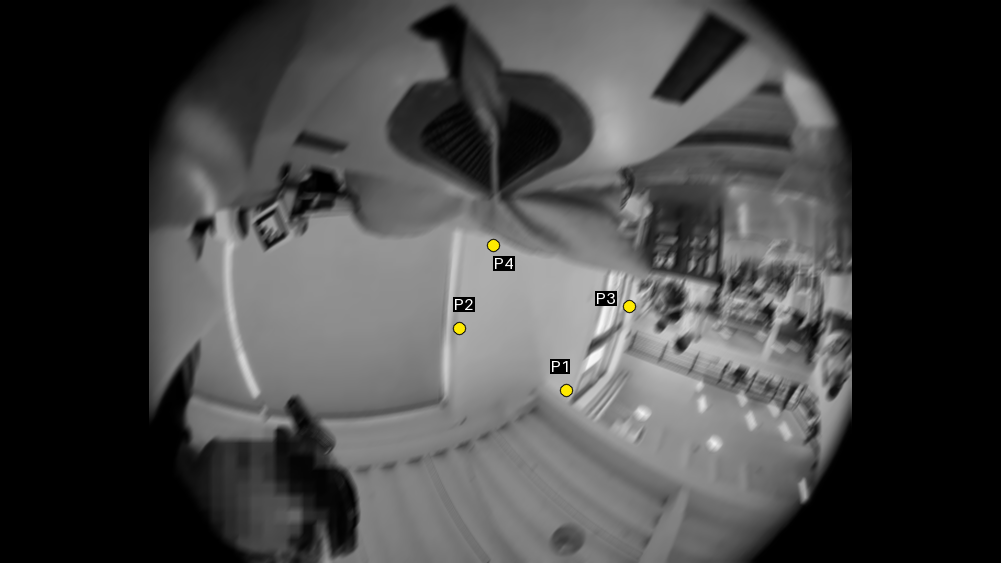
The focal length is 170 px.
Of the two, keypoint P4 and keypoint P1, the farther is keypoint P1.
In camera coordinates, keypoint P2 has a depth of 1.12 m.
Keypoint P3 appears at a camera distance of 4.57 m.
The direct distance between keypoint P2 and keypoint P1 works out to 2.60 m.
